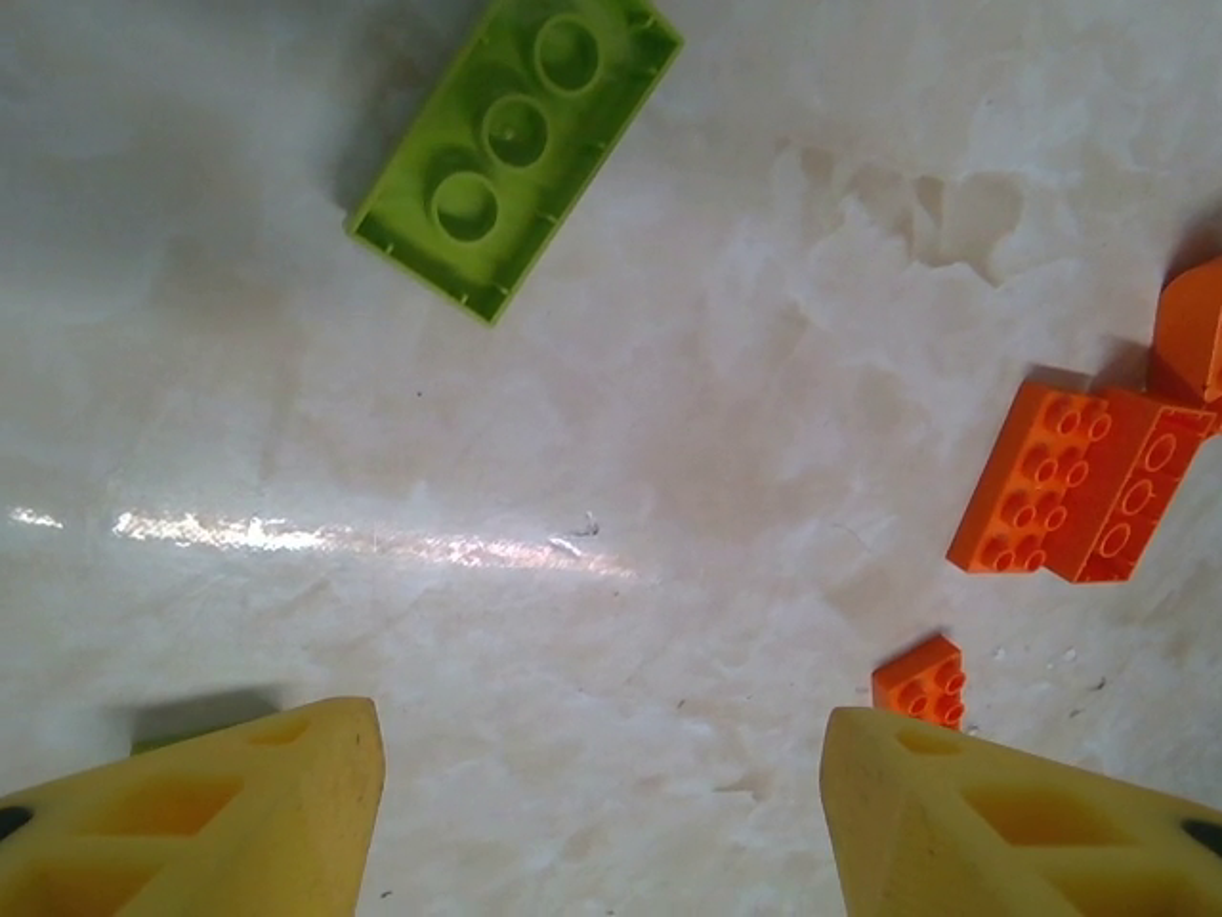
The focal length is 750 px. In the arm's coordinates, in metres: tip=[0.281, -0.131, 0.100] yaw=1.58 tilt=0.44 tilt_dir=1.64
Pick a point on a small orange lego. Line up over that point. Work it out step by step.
Small orange lego: pixel (921, 681)
Spot straight below the gripper: (435, 470)
Error right in the picture ≈ 0.158 m
Error up in the picture ≈ -0.106 m
Picture right, in the arm's axes = (cos(yaw), sin(yaw)) = (cos(1.58), sin(1.58)) = (-0.009, 1.000)
Picture up, in the arm's axes = (-sin(yaw), cos(yaw)) = (-1.000, -0.009)
Move = error right × picture right + error up × picture up = 0.158 × (-0.009, 1.000) + (-0.106) × (-1.000, -0.009) = (0.105, 0.159) m
New position = tip + move = (0.281, -0.131) + (0.105, 0.159) = (0.386, 0.028) m
Length of the move = √(0.105² + 0.159²) = 0.191 m
Lined up to begin with (within 0.02 m)? 0.191 ≥ 0.02, so no
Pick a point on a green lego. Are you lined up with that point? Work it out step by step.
Green lego: pixel (512, 149)
Spot straight below the gripper: (435, 470)
Error right in the picture ≈ 0.018 m
Error up in the picture ≈ 0.066 m
Picture right, in the arm's axes = (cos(yaw), sin(yaw)) = (cos(1.58), sin(1.58)) = (-0.009, 1.000)
Picture up, in the arm's axes = (-sin(yaw), cos(yaw)) = (-1.000, -0.009)
Move = error right × picture right + error up × picture up = 0.018 × (-0.009, 1.000) + 0.066 × (-1.000, -0.009) = (-0.066, 0.017) m
New position = tip + move = (0.281, -0.131) + (-0.066, 0.017) = (0.215, -0.114) m
Length of the move = √((-0.066)² + 0.017²) = 0.068 m
Lined up (within 0.02 m)? 0.068 ≥ 0.02, so no
